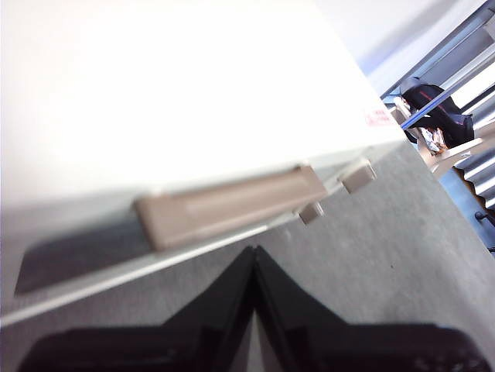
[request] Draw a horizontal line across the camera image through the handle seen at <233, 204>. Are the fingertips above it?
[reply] no
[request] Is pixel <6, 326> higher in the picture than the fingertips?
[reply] no
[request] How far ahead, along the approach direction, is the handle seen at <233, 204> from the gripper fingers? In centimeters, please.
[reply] 7.5 cm
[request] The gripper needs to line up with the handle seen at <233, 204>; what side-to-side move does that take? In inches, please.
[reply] 0.5 in left
